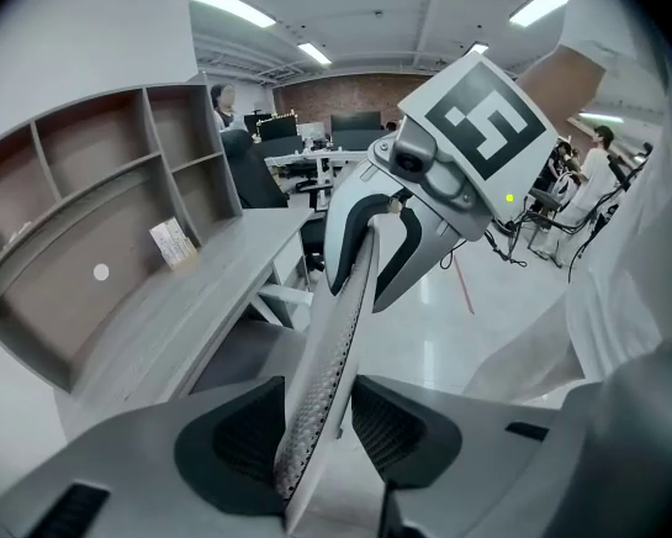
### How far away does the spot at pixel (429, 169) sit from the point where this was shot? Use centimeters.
10.6

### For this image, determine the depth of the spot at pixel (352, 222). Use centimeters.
14.1

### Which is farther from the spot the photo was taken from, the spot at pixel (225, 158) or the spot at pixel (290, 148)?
spot at pixel (290, 148)

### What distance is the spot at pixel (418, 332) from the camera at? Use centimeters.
105.9

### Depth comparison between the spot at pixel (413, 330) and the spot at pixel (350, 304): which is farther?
spot at pixel (413, 330)

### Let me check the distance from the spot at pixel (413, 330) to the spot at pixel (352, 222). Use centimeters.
112.3

